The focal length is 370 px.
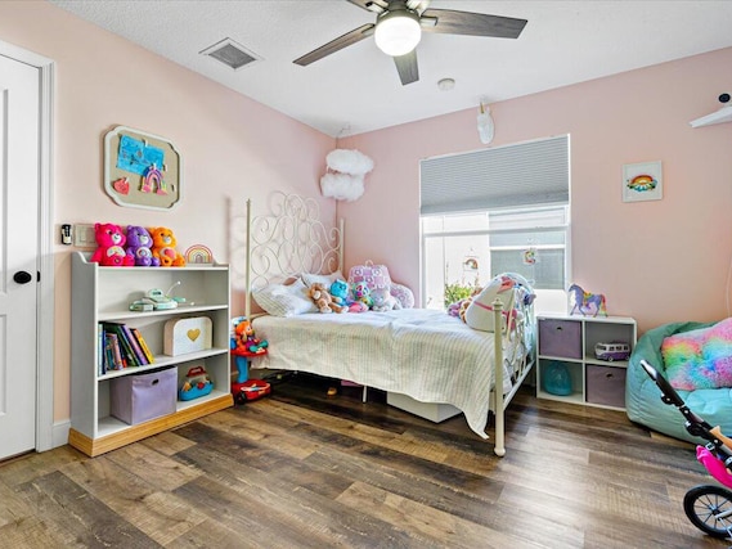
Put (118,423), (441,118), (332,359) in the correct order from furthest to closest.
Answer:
(441,118) > (332,359) > (118,423)

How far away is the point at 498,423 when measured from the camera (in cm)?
199

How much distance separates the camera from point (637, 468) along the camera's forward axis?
1.87 metres

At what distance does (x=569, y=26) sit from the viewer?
2.31m

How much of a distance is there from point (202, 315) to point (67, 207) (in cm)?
108

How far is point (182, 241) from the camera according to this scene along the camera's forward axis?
2656mm

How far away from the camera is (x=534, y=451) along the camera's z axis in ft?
6.66

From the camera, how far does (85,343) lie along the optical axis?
1988 mm

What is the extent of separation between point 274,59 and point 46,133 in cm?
148

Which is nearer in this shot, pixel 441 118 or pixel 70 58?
pixel 70 58

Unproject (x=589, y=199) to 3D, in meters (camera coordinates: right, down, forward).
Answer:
(1.78, -0.59, 3.04)

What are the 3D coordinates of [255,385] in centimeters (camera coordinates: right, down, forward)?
(-85, 85, 283)

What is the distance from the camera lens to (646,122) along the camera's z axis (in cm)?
284

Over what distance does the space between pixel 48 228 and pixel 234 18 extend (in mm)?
1605

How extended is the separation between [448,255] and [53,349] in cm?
313

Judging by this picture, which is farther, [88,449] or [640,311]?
[640,311]

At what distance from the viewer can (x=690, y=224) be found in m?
2.73

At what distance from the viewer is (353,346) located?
255cm

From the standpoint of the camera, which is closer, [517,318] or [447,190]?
[517,318]

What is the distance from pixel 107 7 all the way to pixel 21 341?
1.91 meters

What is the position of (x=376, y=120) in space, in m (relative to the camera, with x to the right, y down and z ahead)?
(0.10, -1.55, 3.75)

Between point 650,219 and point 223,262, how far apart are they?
3.26 meters

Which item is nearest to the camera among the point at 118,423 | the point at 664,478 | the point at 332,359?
the point at 664,478
